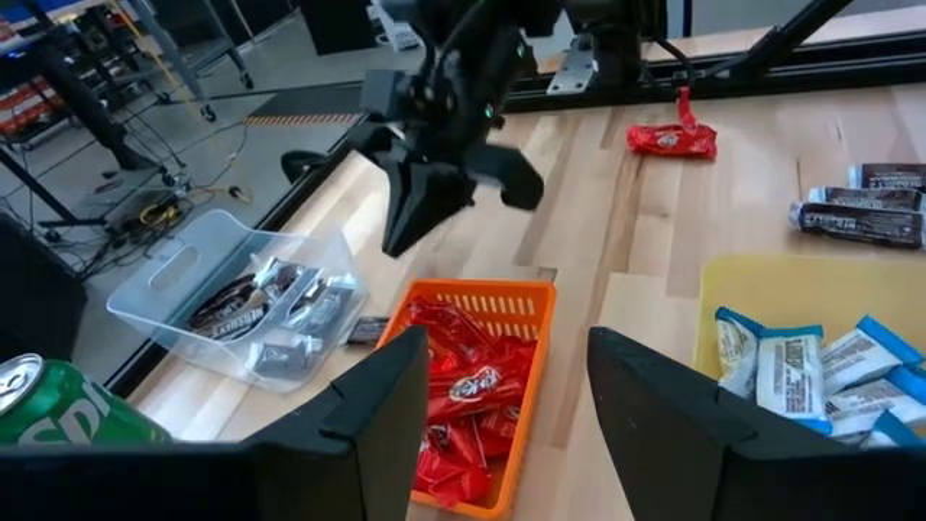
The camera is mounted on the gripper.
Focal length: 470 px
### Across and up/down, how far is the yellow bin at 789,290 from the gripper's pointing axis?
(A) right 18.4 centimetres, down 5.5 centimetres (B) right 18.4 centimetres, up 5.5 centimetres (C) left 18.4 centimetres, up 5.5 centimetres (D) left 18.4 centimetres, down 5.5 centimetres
A

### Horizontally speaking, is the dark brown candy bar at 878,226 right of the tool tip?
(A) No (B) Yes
B

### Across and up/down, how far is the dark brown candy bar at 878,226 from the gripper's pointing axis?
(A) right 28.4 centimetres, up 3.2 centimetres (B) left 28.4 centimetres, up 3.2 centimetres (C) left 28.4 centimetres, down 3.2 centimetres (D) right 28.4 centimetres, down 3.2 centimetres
D

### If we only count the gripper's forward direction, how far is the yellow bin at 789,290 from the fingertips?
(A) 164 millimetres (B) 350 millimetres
A

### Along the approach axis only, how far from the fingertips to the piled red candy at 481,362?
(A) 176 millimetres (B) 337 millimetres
A

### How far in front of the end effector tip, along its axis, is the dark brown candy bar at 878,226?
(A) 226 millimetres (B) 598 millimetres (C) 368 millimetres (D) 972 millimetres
A

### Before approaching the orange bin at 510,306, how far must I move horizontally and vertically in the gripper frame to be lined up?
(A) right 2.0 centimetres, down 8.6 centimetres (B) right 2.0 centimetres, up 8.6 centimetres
A

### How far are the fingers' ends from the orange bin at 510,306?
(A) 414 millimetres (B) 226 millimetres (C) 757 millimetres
B

